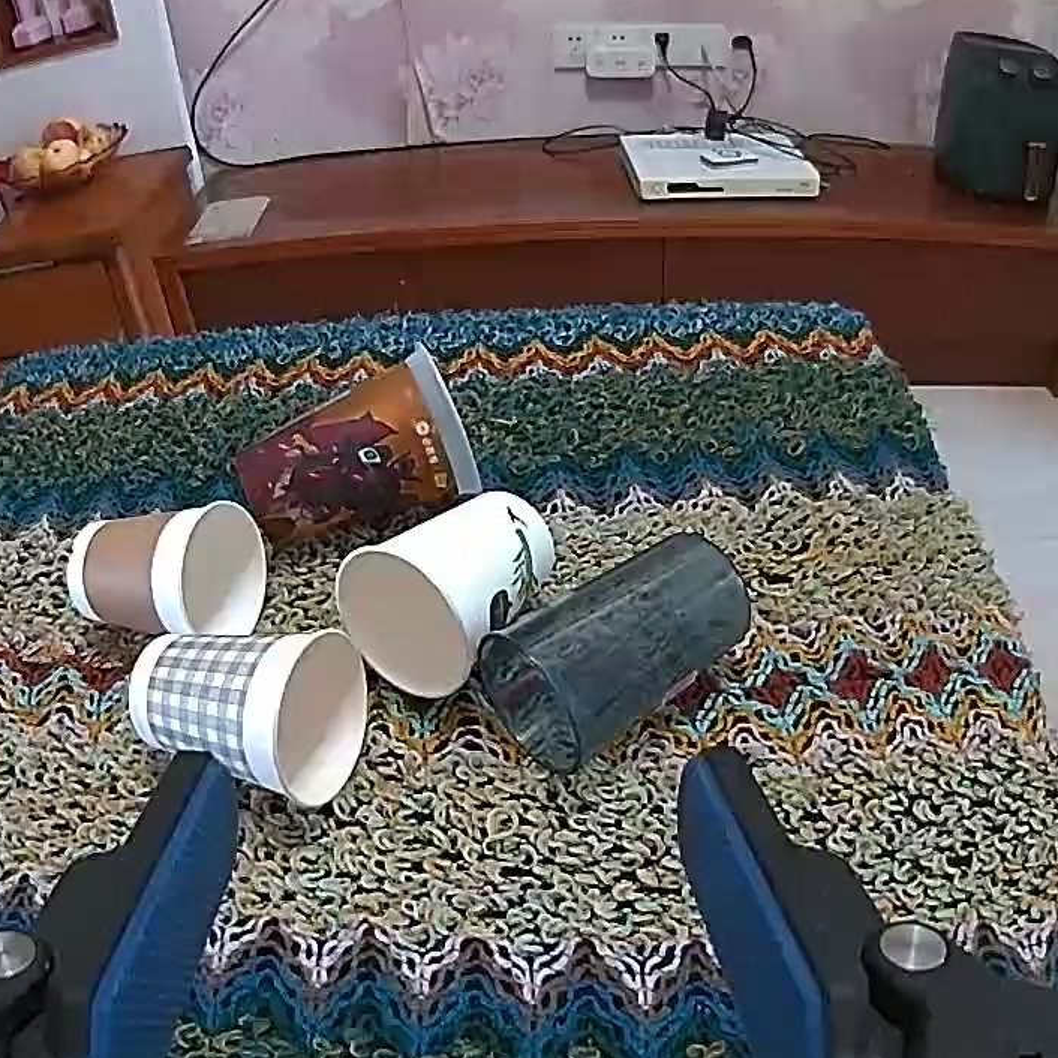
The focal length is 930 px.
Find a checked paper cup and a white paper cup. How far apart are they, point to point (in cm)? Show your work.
Checked paper cup: at (243, 709), depth ~ 33.0 cm
White paper cup: at (442, 591), depth ~ 36.3 cm
Offset in the image plane ~ 8.4 cm
Depth offset = 36.3 - 33.0 = 3.3 cm
Distance = sqrt(offset in the image plane**2 + depth offset**2) = sqrt(8.4**2 + 3.3**2) = 9.0 cm
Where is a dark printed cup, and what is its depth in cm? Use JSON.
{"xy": [357, 453], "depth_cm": 45.0}
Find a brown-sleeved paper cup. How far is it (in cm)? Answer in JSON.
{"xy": [167, 567], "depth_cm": 39.5}
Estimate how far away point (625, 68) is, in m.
1.684
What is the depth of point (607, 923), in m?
0.307
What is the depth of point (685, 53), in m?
1.654
